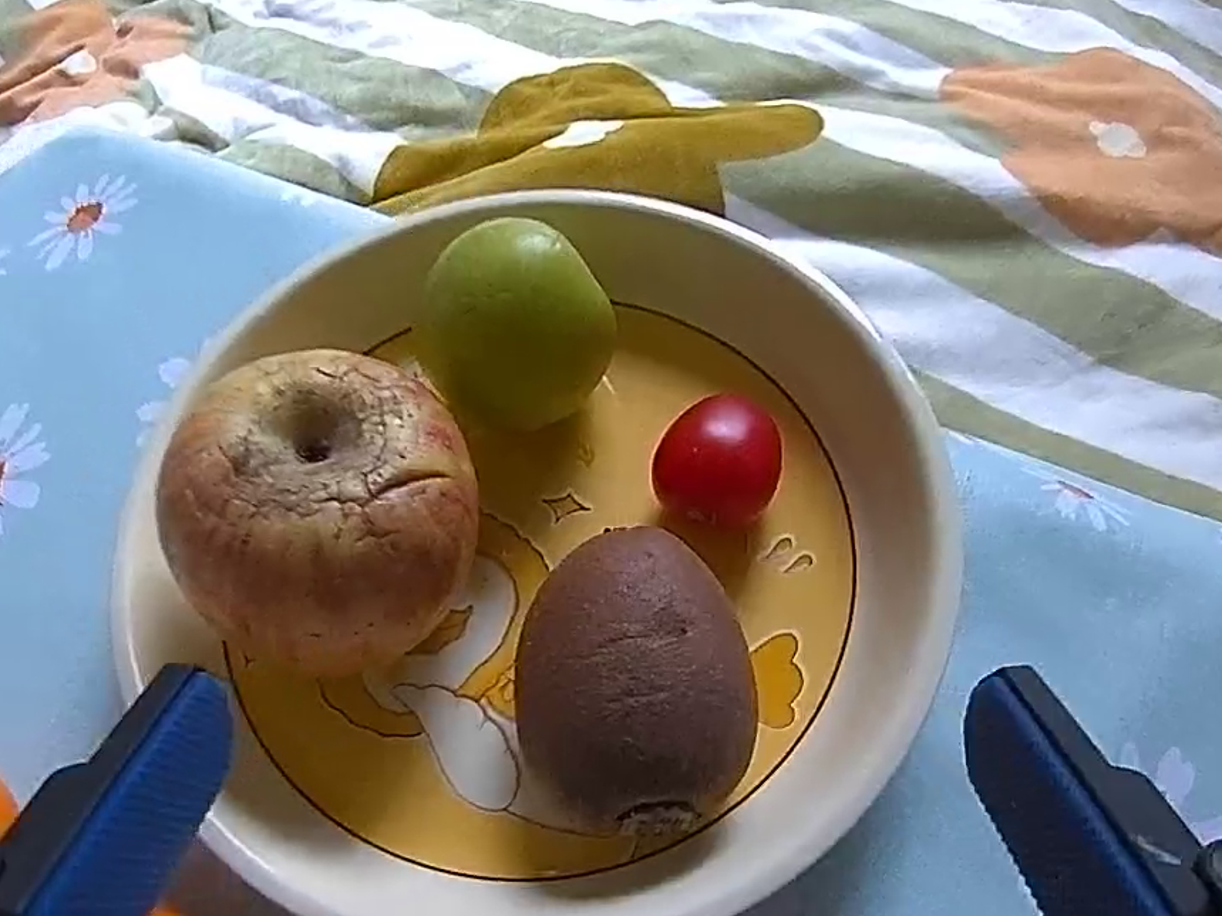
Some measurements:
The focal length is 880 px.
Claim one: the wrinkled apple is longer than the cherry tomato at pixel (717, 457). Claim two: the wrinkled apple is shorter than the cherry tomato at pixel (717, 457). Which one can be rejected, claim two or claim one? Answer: Claim two.
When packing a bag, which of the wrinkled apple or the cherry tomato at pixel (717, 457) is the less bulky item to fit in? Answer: The cherry tomato.
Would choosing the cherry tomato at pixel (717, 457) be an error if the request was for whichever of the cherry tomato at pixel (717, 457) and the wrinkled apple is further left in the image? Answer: Yes.
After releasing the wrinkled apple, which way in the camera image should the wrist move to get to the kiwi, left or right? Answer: Right.
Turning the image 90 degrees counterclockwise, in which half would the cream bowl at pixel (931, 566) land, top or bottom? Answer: Top.
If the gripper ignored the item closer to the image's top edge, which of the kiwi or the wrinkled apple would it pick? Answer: The kiwi.
